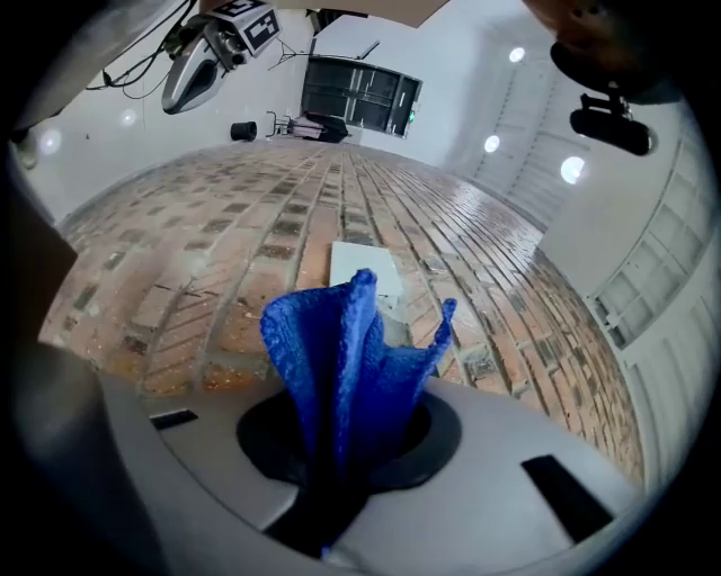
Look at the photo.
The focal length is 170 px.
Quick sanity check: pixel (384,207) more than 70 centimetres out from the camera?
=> no
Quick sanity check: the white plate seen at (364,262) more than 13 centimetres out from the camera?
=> yes
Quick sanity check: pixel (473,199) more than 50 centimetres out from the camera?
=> yes
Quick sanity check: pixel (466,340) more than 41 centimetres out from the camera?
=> no
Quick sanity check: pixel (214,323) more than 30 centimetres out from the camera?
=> no
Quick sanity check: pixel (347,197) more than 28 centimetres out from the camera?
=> yes
